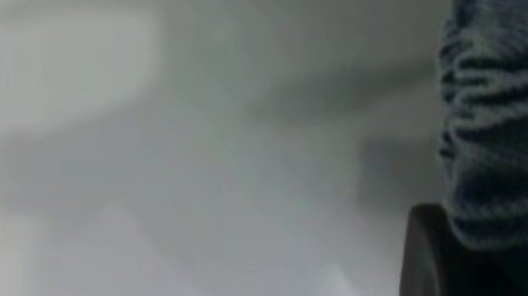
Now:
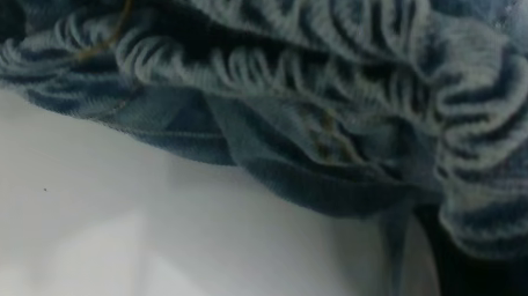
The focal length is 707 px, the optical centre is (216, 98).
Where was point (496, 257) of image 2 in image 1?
on the gripper
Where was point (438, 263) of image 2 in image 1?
on the gripper
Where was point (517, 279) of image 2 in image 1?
on the gripper
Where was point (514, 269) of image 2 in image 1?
on the gripper
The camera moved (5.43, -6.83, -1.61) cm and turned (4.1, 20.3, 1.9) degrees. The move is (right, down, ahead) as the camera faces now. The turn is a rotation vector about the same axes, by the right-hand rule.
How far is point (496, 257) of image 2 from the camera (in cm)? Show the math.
Same point in image 1: it moves with the camera, so can't triangulate
Estimated depth ≈ 10.2 cm
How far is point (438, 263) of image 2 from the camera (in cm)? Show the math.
Same point in image 1: it moves with the camera, so can't triangulate
Estimated depth ≈ 10.6 cm
